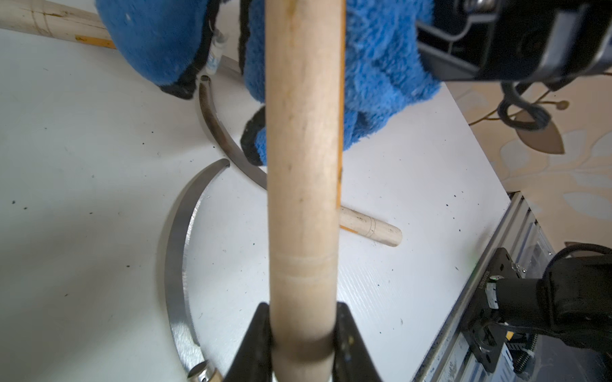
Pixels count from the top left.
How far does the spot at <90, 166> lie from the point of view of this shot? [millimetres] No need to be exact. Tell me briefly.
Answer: 171 mm, roughly.
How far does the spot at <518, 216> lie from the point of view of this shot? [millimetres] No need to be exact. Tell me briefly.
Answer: 502 mm, roughly.
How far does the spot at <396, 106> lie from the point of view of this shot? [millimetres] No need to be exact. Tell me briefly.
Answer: 100 mm, roughly.
